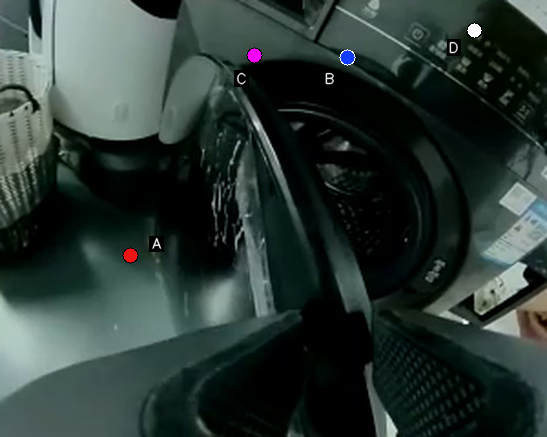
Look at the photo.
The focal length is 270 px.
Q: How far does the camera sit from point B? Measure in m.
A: 0.244 metres
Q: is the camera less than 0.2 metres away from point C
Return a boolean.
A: false
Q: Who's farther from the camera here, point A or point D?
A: point A
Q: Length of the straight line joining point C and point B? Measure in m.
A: 0.113 metres
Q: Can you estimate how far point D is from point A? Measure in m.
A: 0.917 metres
